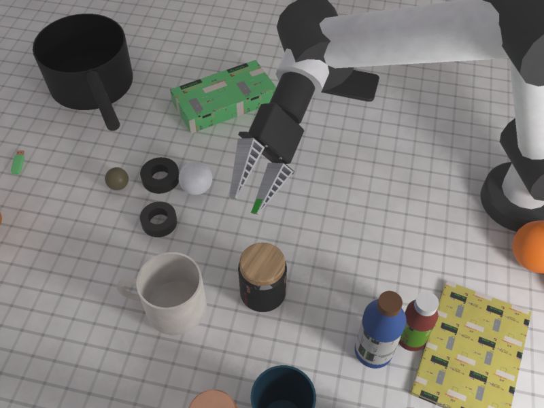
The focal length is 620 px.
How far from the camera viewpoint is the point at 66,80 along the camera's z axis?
3.658 feet

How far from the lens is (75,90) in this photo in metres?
1.135

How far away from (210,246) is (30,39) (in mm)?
655

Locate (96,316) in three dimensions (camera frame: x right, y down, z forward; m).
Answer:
(-0.263, 0.169, 0.928)

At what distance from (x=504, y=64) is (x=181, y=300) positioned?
31.98 inches

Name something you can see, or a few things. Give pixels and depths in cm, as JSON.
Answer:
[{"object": "box", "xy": [222, 96], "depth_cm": 115.0}, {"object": "book", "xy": [472, 351], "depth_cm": 88.5}, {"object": "mug", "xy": [169, 290], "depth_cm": 95.0}]

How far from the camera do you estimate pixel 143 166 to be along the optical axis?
1073 millimetres

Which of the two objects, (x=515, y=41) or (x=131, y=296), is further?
(x=131, y=296)

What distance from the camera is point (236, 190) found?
0.863m

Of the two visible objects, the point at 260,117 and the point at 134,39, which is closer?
the point at 260,117

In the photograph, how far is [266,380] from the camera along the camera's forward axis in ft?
2.611

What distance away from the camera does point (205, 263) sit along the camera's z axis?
982 mm

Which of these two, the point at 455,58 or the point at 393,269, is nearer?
the point at 455,58

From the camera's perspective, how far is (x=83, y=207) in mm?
1046

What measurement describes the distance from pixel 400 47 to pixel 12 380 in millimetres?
706

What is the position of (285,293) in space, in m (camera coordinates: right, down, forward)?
(0.020, 0.135, 0.931)

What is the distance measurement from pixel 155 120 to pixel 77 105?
152 mm

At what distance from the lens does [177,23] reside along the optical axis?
1330mm
